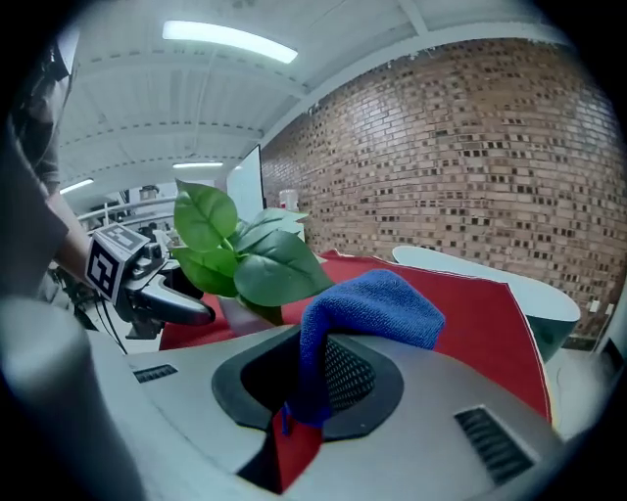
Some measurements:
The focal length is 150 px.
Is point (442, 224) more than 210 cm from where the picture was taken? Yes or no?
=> No.
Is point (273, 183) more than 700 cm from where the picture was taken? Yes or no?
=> No.
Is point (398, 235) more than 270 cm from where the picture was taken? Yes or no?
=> No.
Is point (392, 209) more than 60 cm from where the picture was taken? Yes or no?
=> Yes.
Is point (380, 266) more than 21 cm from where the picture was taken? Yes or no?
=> Yes.
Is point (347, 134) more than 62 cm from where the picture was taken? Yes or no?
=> Yes.
